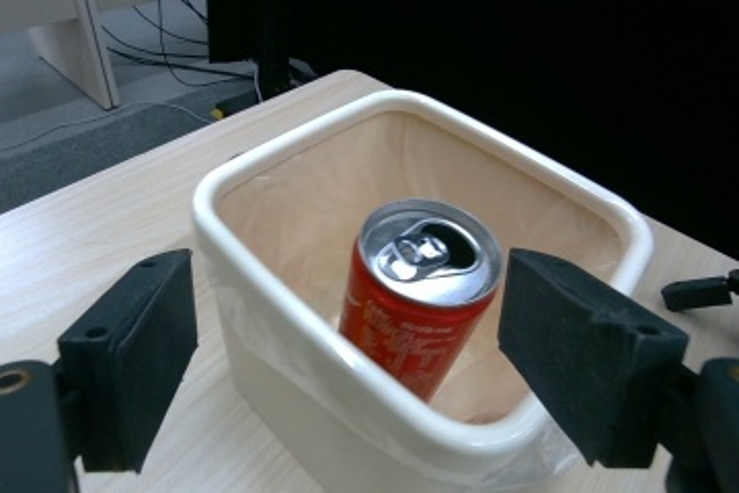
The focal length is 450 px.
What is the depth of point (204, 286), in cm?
33.5
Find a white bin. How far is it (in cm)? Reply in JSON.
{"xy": [284, 204], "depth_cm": 23.8}
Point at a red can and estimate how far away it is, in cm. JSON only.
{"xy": [425, 251], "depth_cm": 16.8}
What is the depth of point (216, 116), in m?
1.639
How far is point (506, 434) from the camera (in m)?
0.127
